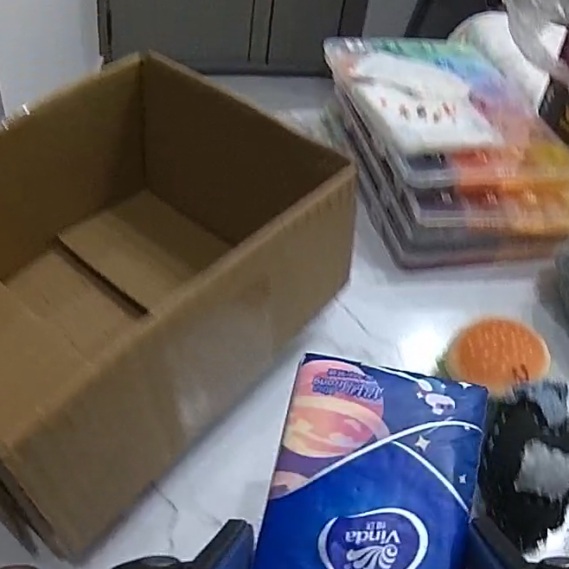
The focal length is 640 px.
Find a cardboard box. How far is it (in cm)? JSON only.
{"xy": [73, 291], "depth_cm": 32.7}
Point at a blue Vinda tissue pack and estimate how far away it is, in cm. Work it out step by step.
Location: (366, 521)
Endpoints: (273, 478), (469, 515)
Size in the image = √((469 - 273)² + (515 - 478)²) = 199 px
Physical size ≈ 4.6 cm
Depth = focal length · physical size / size in the image = 640 · 4.6 / 199 = 14.8 cm
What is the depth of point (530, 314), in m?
0.387
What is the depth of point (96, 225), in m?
0.352
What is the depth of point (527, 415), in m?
0.288
